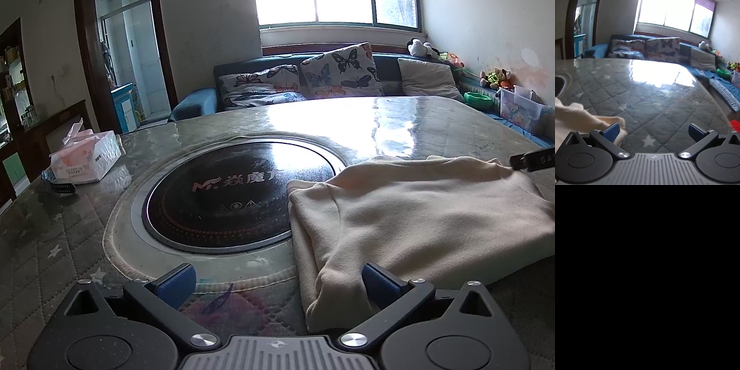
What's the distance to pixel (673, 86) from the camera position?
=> ~0.330 m
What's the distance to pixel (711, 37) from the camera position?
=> ~2.326 m
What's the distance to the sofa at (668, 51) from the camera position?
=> ~1.776 m
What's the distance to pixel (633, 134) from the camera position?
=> ~0.171 m
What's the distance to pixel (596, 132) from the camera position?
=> ~0.083 m
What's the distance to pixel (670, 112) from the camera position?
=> ~0.230 m
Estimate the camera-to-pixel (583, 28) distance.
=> ~3.063 m
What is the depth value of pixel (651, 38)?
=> ~1.795 m
